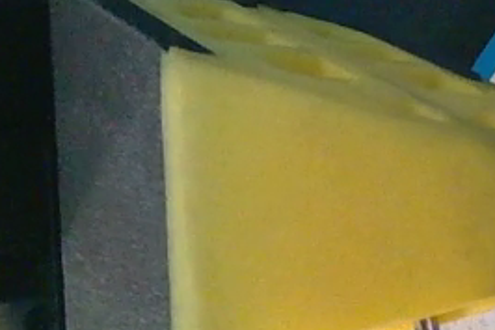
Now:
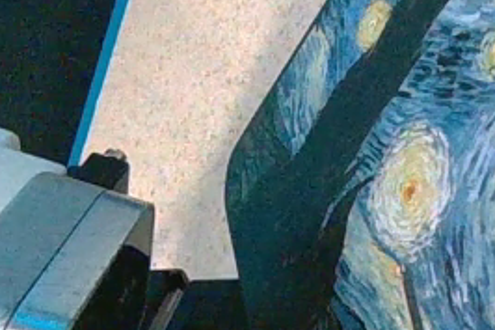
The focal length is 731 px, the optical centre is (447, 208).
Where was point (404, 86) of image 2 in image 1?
out of view
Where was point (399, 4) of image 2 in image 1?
out of view
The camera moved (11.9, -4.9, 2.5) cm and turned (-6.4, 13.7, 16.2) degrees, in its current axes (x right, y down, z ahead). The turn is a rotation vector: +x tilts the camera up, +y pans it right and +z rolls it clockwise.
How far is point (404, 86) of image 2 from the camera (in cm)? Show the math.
In image 1: out of view, so can't triangulate
Estimated depth ≈ 13.1 cm
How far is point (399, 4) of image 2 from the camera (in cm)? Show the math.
In image 1: out of view, so can't triangulate
Estimated depth ≈ 13.8 cm
